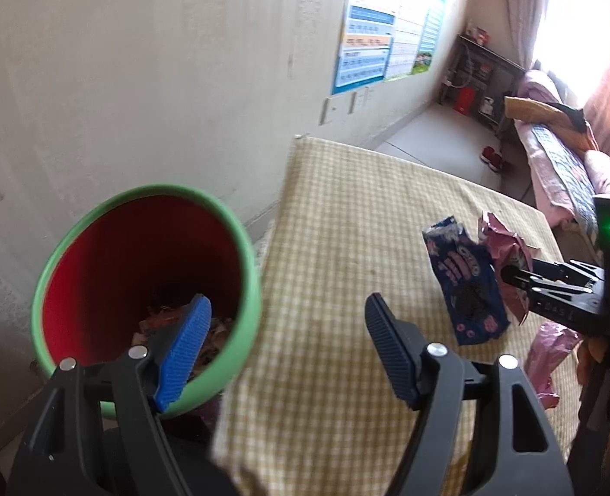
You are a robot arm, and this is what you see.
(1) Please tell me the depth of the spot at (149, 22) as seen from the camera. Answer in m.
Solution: About 0.207 meters from the camera.
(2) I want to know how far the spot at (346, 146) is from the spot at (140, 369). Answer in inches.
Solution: It comes to 16.3 inches.
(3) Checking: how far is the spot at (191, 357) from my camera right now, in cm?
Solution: About 8.6 centimeters from the camera.
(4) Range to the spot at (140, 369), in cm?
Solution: I'd say 6.1 centimeters.
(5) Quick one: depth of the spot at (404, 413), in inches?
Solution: Close to 7.4 inches.
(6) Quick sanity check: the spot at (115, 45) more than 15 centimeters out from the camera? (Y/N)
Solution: Y
